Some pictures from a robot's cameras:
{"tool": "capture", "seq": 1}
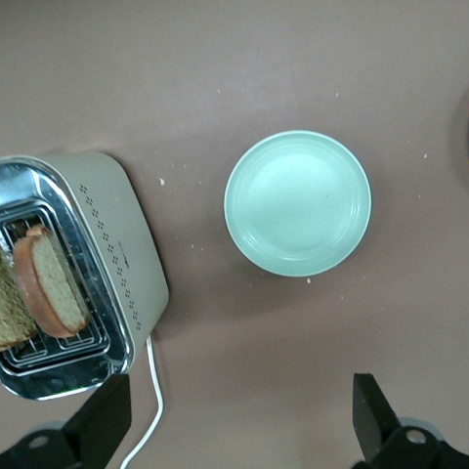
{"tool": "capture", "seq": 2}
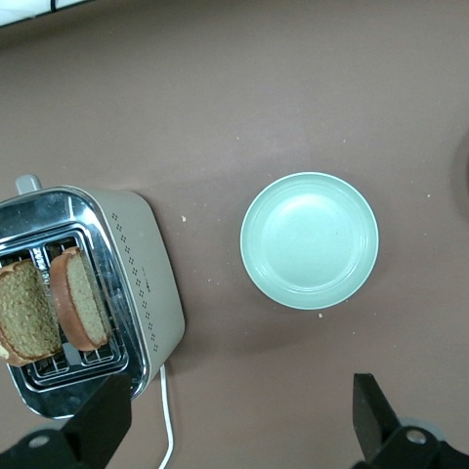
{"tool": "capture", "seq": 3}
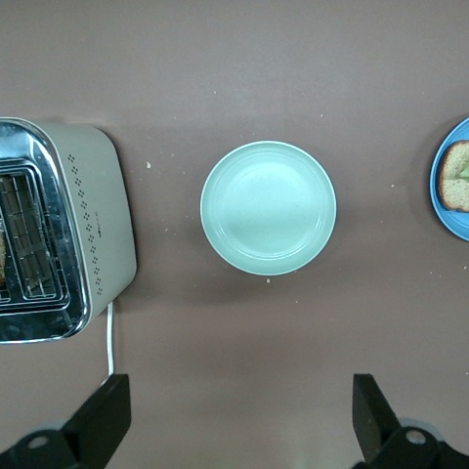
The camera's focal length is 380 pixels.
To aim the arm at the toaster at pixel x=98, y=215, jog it 197 mm left and 64 mm up.
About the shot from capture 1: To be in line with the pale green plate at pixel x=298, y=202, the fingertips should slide 54 mm right.
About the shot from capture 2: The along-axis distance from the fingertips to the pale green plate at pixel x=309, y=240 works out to 404 mm.
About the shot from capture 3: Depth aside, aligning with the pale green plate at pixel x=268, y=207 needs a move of 11 mm right and 73 mm up.
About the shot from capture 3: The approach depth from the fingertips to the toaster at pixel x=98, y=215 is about 305 mm.
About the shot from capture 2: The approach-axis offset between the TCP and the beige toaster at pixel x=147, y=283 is 295 mm.
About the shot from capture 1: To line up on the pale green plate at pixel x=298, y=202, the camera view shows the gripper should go up.
